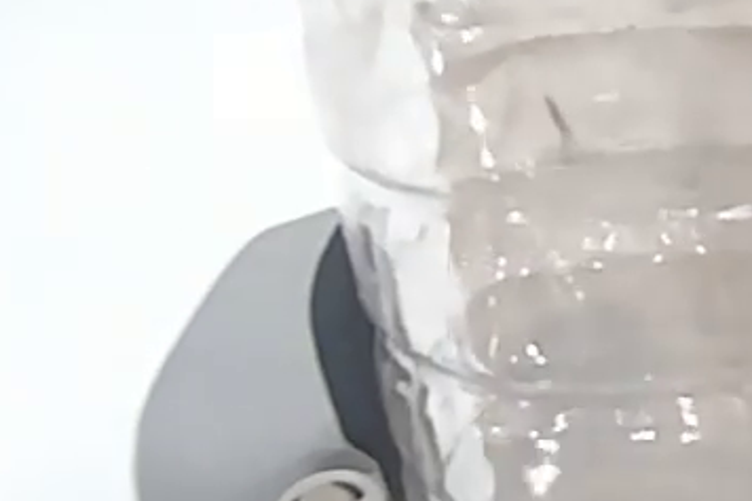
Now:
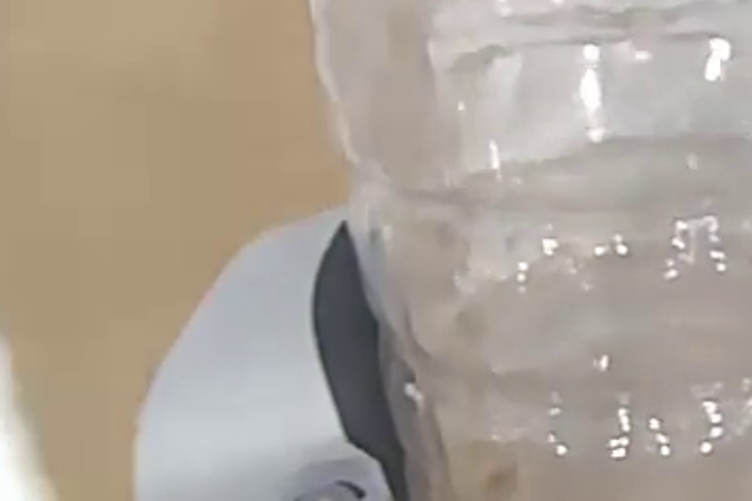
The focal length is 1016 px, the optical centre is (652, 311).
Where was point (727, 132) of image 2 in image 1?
moved
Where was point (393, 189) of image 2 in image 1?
moved
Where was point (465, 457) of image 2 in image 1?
moved
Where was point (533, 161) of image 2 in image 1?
moved
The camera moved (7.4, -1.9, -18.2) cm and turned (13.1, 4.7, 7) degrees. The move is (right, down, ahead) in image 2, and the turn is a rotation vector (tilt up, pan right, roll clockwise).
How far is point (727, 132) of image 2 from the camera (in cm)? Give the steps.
Same point in image 1: it moved, so can't triangulate
Estimated depth ~ 7.8 cm
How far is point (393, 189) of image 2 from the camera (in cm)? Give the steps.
Same point in image 1: it moved, so can't triangulate
Estimated depth ~ 8.2 cm
